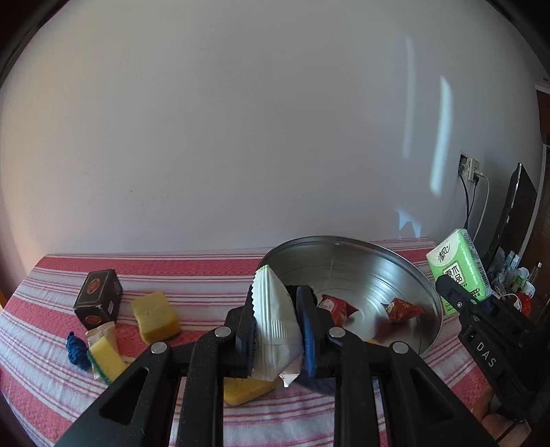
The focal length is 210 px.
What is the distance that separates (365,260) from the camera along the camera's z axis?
370 mm

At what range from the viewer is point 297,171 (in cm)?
39.1

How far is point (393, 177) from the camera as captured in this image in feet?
1.453

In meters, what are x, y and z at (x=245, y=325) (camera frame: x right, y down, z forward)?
(-0.013, 0.037, 0.081)

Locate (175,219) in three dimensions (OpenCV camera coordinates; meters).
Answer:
(-0.198, -0.034, 0.380)

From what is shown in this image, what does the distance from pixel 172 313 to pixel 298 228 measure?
0.304 metres

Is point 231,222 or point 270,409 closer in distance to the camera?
point 270,409

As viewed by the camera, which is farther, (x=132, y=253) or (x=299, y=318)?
(x=132, y=253)

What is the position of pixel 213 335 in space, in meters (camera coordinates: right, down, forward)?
(-0.025, 0.039, 0.074)

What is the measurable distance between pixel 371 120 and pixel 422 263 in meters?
0.353

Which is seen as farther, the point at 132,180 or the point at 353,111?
the point at 353,111

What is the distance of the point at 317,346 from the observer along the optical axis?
0.229ft

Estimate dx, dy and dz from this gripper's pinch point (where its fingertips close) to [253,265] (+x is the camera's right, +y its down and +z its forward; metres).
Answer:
(-0.043, 0.020, 0.260)

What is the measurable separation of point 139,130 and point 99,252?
29.5 cm

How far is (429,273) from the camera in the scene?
38.6 cm

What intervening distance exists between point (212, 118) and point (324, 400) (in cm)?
43.2

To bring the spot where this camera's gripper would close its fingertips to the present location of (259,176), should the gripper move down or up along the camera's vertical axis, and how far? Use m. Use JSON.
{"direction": "up", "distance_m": 0.147}

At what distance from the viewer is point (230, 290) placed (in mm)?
324

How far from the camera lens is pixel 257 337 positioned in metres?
0.081

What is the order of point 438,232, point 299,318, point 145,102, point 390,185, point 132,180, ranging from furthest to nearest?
point 438,232, point 390,185, point 132,180, point 145,102, point 299,318

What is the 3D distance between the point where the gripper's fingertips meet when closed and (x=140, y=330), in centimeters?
19.0

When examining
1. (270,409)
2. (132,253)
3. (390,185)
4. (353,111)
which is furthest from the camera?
(390,185)

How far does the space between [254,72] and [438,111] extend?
0.495 m

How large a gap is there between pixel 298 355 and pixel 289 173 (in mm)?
353

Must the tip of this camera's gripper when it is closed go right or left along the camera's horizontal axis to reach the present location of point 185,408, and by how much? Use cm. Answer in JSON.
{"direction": "left", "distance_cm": 2.4}

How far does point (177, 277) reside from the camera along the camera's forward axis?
337 mm

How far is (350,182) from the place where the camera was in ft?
1.390
